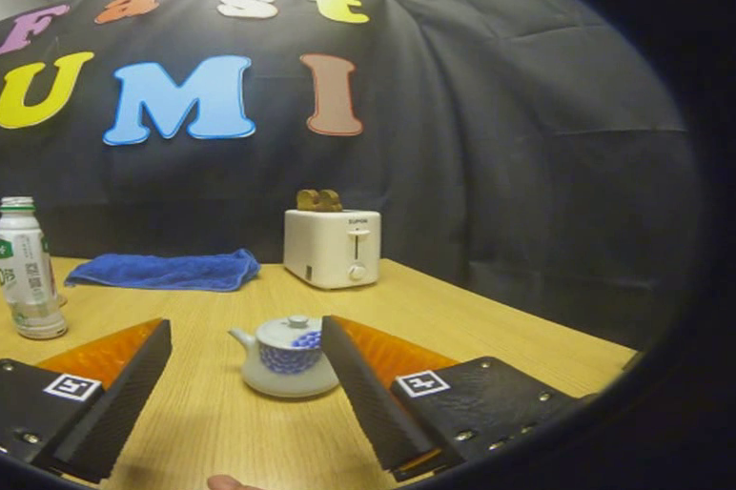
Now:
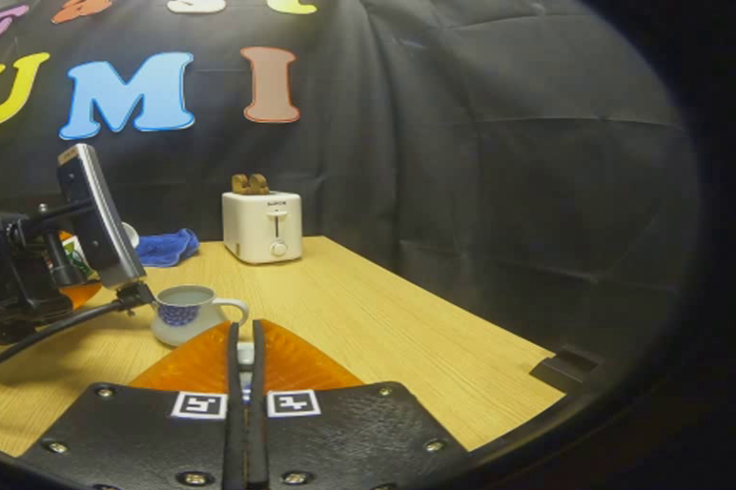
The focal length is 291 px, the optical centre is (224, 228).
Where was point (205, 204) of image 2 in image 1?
[265, 222]
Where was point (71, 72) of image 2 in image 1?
[118, 73]
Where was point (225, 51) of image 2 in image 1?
[283, 57]
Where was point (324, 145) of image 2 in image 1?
[388, 161]
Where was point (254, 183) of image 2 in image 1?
[325, 199]
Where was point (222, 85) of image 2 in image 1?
[283, 92]
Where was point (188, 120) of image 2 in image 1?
[248, 128]
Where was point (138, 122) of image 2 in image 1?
[193, 129]
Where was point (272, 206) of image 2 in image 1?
[353, 224]
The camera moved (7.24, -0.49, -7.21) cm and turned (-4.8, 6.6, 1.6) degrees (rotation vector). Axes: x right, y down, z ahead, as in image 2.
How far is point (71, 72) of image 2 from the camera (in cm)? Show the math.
In image 1: (118, 73)
Lens distortion: too large to triangulate
Estimated depth ≈ 60.7 cm
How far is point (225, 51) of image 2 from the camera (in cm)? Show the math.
In image 1: (283, 57)
Lens distortion: too large to triangulate
Estimated depth ≈ 67.0 cm
